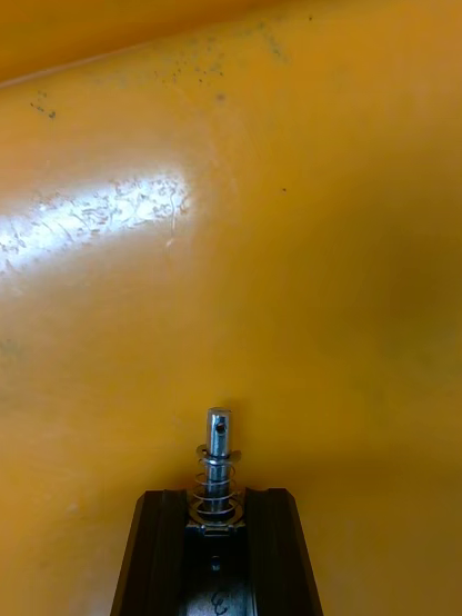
[request] Find the distance between the spot at <252, 277> and the camera. Use mm.
[reply] About 99 millimetres
[request] Quick one: depth of the spot at <302, 381> (mm)?
[reply] About 101 millimetres
[request] Next, the distance between the spot at <252, 277> and the spot at <418, 257>. Use mm.
[reply] About 37 millimetres
[request] what depth is the spot at <217, 417> at
Use mm.
[reply] About 100 millimetres
